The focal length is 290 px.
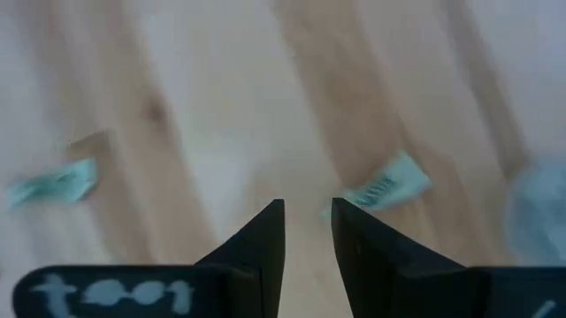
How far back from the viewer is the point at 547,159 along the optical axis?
162 millimetres

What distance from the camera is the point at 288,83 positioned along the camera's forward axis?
17.7 cm

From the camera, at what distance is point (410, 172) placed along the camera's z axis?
6.72 inches

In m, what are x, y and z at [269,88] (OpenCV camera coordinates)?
(-0.010, -0.046, 0.179)

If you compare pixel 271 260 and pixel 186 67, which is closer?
pixel 271 260

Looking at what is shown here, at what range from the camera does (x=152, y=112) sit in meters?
0.19

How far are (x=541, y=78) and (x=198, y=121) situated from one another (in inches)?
8.04

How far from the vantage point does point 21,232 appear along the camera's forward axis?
0.20 metres

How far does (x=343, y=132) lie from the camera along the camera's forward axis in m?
0.17

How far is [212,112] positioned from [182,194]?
5.7 cm

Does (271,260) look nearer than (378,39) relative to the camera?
Yes

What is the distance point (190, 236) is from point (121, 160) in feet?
0.23

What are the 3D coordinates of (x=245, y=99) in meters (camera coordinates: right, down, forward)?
(-0.025, -0.040, 0.180)

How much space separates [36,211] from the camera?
0.647 feet

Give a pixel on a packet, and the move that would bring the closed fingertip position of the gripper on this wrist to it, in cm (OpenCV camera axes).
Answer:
[386,187], offset (5.1, -0.4, 6.3)

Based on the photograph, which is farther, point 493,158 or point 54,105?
point 54,105

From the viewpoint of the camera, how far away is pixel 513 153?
16.4 cm

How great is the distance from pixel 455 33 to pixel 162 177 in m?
0.20
